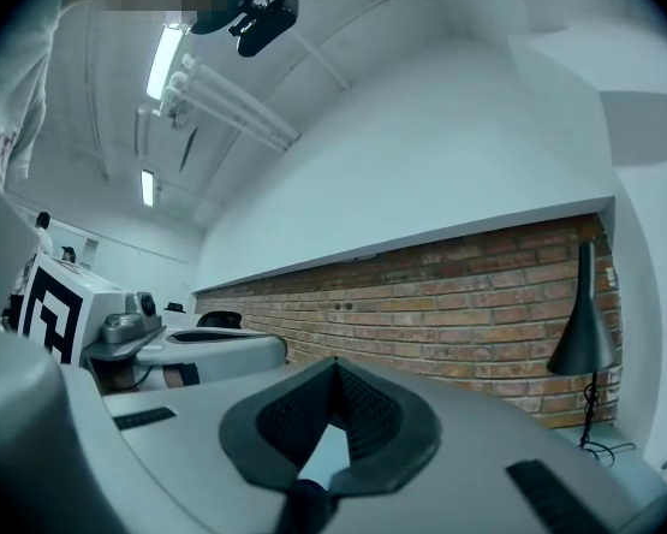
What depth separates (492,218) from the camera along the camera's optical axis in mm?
430

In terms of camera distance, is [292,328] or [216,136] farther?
[216,136]

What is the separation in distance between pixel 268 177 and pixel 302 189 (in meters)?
0.878

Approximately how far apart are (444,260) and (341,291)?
50.3cm

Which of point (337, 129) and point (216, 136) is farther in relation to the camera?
point (216, 136)

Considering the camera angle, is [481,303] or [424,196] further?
[424,196]

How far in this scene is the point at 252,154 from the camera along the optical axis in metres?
2.172

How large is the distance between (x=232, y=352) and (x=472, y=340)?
67.8cm

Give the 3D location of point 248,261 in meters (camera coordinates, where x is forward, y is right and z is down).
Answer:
(1.541, -0.759, -0.050)

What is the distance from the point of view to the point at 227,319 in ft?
3.186

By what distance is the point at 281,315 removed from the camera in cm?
121.9

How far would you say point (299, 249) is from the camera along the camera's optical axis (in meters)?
1.034

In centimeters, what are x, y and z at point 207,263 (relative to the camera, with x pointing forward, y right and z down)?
(295.3, -229.2, -6.3)

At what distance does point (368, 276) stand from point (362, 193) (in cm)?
39.4

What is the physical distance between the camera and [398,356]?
0.640 metres

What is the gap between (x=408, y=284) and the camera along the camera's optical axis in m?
0.699

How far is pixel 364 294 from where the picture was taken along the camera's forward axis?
2.704 ft

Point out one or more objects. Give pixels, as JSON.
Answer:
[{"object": "desk lamp", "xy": [583, 318]}]
